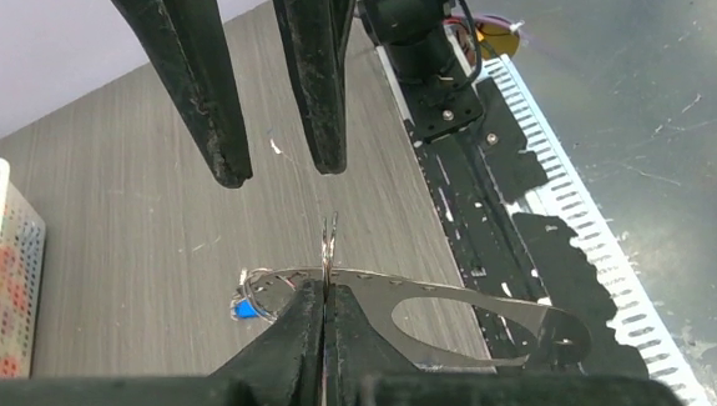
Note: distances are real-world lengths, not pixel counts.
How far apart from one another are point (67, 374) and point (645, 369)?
57.5 cm

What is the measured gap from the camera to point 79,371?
578 mm

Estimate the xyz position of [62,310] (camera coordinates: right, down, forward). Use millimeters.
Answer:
(-364, 132, 636)

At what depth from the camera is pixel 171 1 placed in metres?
0.096

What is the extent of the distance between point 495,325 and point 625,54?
30.1 centimetres

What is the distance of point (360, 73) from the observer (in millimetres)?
662

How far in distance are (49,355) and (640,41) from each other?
0.725 m

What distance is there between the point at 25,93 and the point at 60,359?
0.492 m

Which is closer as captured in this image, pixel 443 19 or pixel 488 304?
pixel 488 304

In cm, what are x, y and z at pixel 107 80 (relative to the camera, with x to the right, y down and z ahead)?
(-41.0, -19.9, 86.7)

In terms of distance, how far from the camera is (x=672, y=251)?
43.5 cm

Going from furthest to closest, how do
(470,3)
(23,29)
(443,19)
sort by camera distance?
(23,29), (470,3), (443,19)

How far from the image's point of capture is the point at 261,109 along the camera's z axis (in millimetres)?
692

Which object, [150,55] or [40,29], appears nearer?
[150,55]

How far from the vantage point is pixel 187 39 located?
10.1 centimetres

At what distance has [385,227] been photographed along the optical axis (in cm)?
53.9

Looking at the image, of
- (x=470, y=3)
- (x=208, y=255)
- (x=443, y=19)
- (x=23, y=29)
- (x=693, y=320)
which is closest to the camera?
(x=693, y=320)

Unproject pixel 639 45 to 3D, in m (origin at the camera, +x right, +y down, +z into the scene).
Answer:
(0.272, -0.152, 0.543)

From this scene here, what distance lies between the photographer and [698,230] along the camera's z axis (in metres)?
0.436

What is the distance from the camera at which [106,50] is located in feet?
2.752

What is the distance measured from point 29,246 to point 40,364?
152 millimetres

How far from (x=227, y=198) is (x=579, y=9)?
17.30 inches

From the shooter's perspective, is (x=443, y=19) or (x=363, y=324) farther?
(x=443, y=19)
